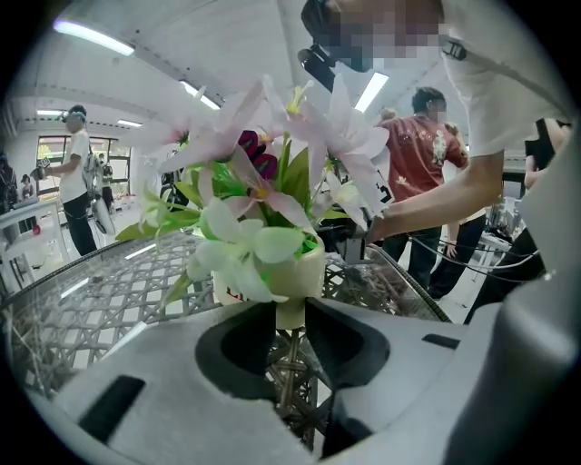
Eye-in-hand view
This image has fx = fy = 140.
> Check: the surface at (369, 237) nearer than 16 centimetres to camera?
no
